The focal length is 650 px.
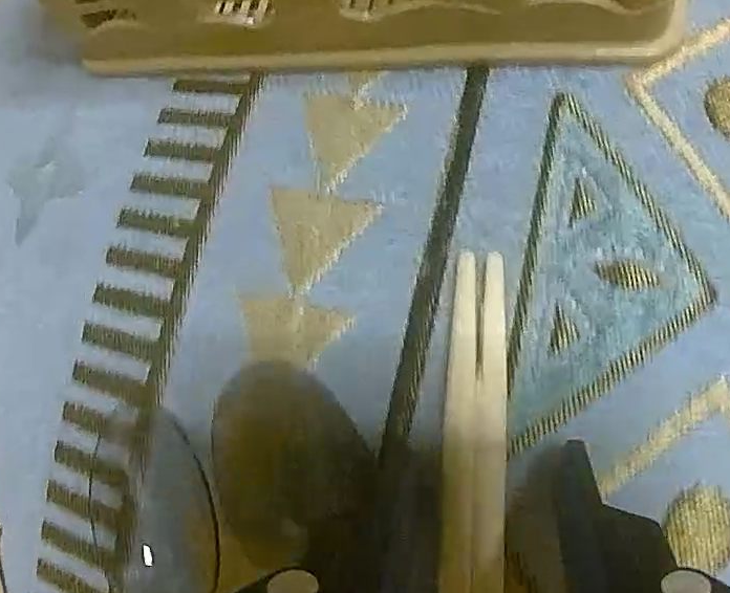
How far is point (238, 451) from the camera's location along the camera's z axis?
5.59 inches

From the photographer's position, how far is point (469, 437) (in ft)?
0.422

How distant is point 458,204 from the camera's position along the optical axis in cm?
14.6

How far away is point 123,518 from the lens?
14.4 cm

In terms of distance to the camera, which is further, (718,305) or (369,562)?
(718,305)

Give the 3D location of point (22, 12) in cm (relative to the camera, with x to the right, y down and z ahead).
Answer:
(-14.6, -11.4, 22.1)

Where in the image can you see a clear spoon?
(168, 522)

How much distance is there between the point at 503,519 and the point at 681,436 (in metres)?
0.041

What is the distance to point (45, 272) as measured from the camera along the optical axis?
0.567ft

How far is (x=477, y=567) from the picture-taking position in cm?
12.0

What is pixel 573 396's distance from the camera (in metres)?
0.127

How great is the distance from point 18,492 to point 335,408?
9.7 cm

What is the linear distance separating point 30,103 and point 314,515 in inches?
6.67

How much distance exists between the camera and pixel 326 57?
16.4 cm

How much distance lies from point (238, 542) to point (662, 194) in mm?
124

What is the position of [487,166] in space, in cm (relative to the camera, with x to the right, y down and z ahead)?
(2.8, -3.1, 14.8)

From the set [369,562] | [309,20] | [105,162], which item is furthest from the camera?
[105,162]
